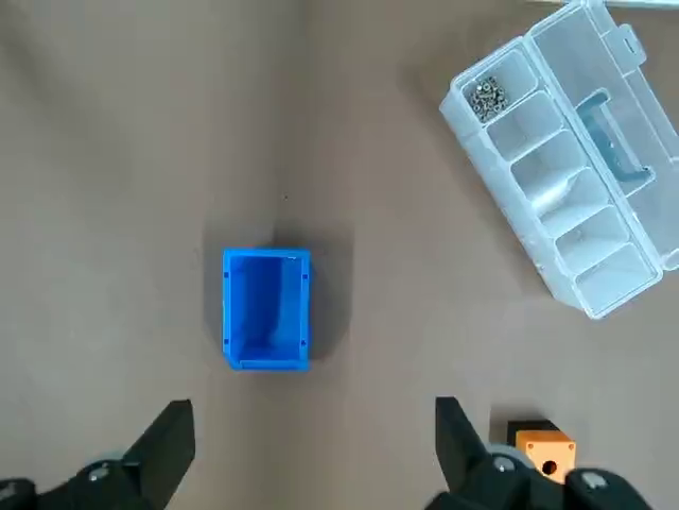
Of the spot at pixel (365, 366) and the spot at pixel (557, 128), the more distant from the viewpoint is the spot at pixel (365, 366).
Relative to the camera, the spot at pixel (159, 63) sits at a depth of 23.2 inches.
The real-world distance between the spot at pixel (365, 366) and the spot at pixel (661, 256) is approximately 17.0 inches.
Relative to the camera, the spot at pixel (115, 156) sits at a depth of 23.6 inches.
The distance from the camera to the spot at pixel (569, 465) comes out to 22.8 inches.
